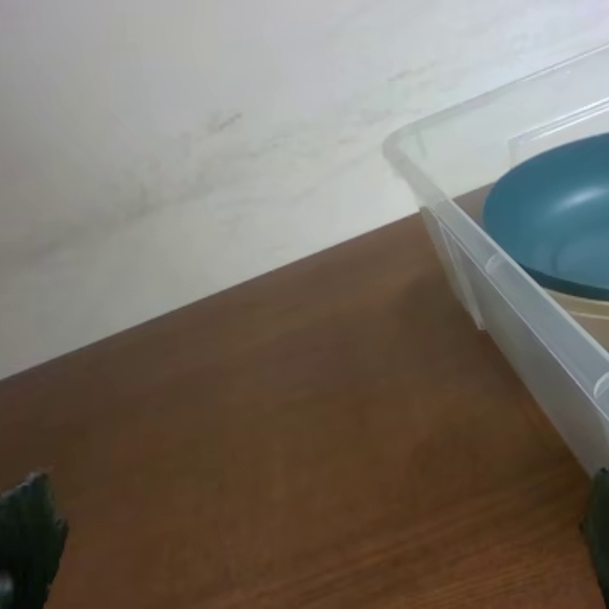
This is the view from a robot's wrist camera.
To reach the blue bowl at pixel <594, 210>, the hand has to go right.
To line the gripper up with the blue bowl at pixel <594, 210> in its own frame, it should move 19.5 cm to the right and 4.2 cm down.
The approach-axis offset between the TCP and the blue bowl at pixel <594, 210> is 32.1 cm.
